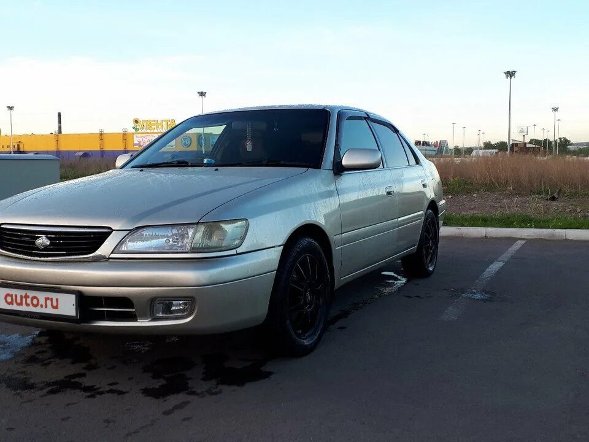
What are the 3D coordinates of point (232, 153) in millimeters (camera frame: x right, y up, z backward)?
(-447, 483, -4234)

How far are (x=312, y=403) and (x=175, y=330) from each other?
2.52 ft

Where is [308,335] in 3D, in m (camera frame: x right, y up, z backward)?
(0.09, -0.71, -3.66)

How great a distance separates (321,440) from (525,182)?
1234 centimetres

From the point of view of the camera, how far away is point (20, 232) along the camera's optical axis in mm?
3098

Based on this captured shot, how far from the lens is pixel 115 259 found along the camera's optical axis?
2.90 m

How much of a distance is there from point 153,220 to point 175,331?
0.56m

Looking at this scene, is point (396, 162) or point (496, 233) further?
point (496, 233)

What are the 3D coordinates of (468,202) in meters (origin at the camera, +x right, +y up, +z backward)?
(3.76, 0.40, -12.73)

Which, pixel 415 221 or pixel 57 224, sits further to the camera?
pixel 415 221

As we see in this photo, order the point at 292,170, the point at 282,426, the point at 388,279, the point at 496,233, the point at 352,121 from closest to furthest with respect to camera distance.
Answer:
the point at 282,426, the point at 292,170, the point at 352,121, the point at 388,279, the point at 496,233

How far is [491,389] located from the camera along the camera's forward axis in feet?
10.00

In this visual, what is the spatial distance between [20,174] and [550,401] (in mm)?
7347

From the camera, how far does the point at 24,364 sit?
11.4 ft

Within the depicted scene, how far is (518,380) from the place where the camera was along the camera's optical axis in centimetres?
317

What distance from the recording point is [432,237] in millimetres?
6031

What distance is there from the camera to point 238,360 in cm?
351

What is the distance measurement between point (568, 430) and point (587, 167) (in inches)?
488

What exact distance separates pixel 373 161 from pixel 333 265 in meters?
0.77

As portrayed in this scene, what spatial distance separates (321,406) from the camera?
9.36 feet

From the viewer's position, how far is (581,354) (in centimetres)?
358

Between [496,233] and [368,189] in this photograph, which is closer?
[368,189]

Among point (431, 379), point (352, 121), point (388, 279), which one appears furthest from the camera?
point (388, 279)
